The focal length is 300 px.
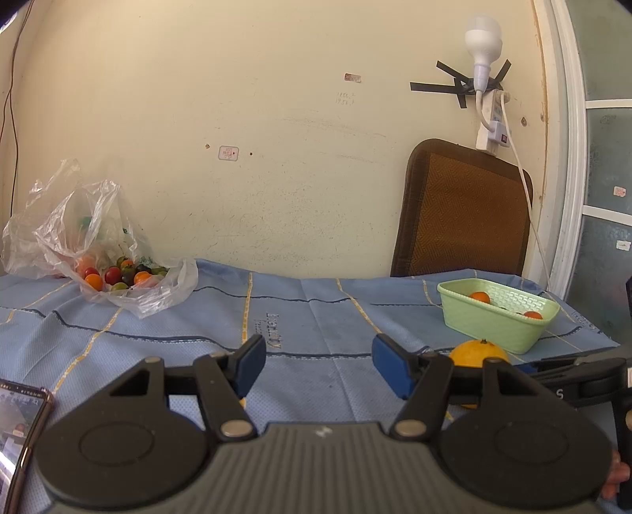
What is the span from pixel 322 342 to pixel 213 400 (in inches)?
9.69

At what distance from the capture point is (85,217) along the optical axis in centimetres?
27.5

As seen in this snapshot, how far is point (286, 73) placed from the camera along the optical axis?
17.23 inches

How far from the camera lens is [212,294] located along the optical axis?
0.397 meters

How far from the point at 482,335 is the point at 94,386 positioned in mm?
430

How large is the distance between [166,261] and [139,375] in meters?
0.477

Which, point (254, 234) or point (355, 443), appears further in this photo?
point (254, 234)

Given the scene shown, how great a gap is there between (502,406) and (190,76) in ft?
1.936

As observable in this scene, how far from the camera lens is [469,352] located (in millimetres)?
220

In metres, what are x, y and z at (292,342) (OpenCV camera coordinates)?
(-0.032, 0.073, 0.303)

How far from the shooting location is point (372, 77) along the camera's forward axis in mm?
467

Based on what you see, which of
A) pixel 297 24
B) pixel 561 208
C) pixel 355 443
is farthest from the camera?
pixel 561 208

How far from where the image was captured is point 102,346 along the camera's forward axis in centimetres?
21.4

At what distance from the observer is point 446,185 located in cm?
52.6

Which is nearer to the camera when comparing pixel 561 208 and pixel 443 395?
pixel 443 395

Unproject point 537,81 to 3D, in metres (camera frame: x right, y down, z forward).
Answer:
(0.600, -0.537, 0.526)

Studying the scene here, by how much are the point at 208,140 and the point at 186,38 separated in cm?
22.7

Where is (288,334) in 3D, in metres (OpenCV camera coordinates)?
(-0.038, 0.068, 0.318)

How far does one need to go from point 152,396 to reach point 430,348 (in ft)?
1.006

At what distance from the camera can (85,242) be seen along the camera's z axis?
10.63 inches

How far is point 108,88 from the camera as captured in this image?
36.5cm

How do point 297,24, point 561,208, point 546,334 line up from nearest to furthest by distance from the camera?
point 546,334 < point 297,24 < point 561,208
